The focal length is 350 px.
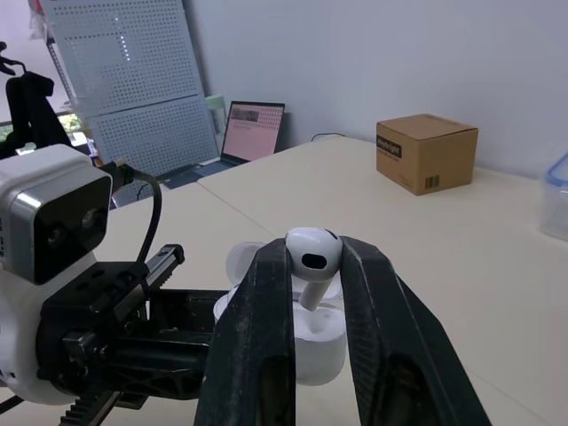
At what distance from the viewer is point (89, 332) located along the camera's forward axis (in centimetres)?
13.8

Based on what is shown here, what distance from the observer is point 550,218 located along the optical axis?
410mm

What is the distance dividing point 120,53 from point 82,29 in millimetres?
128

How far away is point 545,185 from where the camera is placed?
399mm

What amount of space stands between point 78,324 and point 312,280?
0.105 metres

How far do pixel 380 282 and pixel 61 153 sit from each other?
0.137 m

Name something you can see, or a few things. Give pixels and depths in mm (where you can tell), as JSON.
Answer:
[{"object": "stemmed white earbud", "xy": [312, 251], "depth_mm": 91}, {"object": "white perforated panel", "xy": [124, 70]}]

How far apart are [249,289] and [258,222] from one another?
0.484 m

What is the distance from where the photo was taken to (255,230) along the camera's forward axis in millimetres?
532

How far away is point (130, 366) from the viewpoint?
5.19 inches

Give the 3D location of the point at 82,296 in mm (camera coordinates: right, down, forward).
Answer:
(-84, 34, 144)

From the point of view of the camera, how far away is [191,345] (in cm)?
13.0

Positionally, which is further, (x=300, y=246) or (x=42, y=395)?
(x=42, y=395)

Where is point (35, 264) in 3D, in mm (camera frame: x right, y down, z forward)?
(-92, 18, 128)

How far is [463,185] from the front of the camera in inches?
22.07

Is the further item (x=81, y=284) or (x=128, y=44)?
(x=128, y=44)

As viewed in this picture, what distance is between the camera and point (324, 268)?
0.090m

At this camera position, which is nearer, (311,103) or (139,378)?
(139,378)
